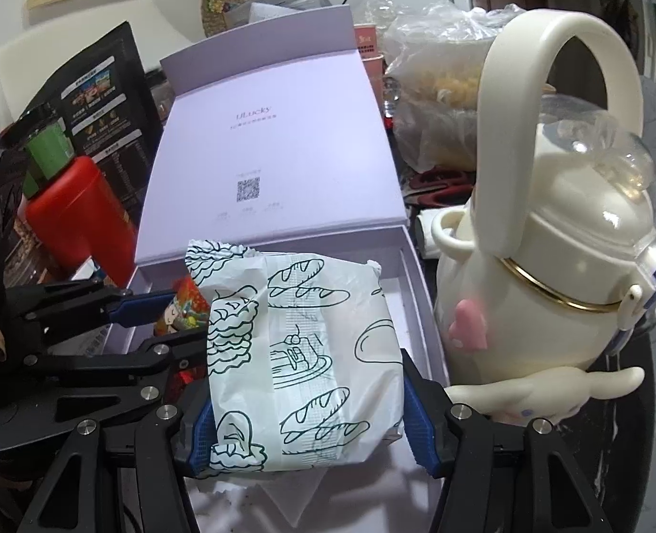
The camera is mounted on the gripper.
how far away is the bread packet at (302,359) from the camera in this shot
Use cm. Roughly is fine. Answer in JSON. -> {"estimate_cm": 9}
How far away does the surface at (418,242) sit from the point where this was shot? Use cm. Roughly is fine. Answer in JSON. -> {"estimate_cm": 24}
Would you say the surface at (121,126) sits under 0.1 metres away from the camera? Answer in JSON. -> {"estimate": false}
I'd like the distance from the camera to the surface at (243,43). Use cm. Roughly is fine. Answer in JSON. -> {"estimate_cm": 24}
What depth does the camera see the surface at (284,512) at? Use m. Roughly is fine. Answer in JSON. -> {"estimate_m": 0.13}
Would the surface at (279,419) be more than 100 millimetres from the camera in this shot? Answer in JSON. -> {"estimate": false}
